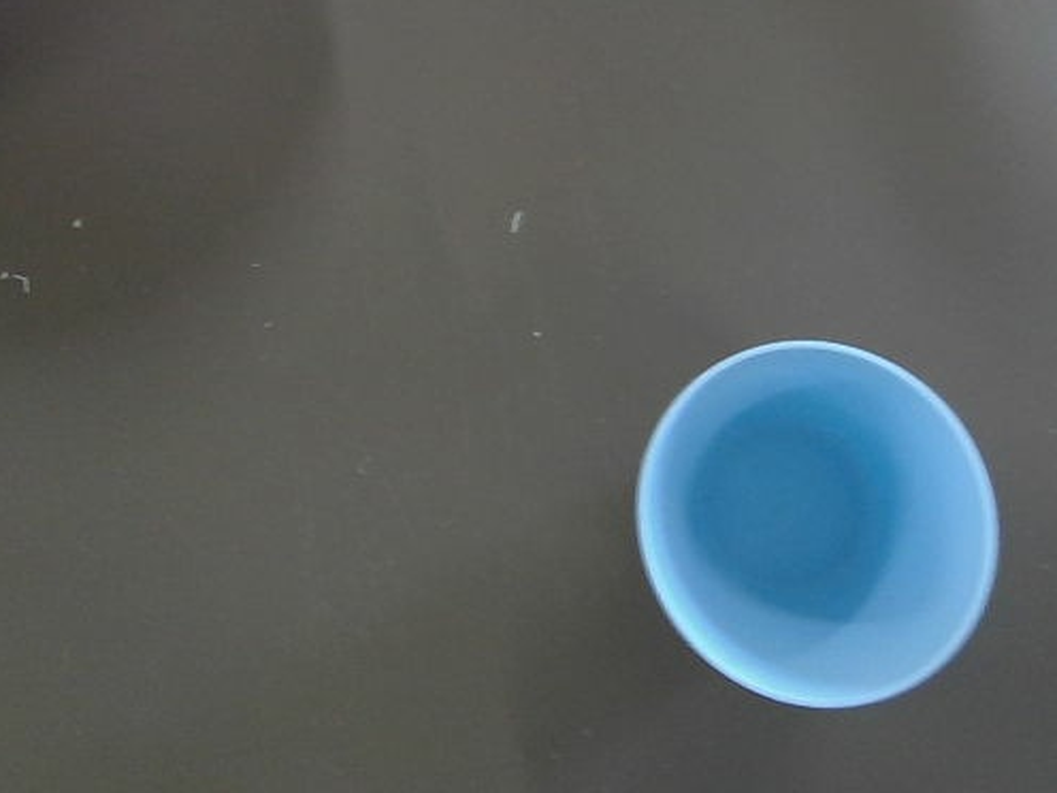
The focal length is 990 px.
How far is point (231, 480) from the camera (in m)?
0.298
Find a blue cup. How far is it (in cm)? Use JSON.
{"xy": [821, 521], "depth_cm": 26.4}
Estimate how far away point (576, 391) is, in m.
0.296
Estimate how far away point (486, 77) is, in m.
0.317
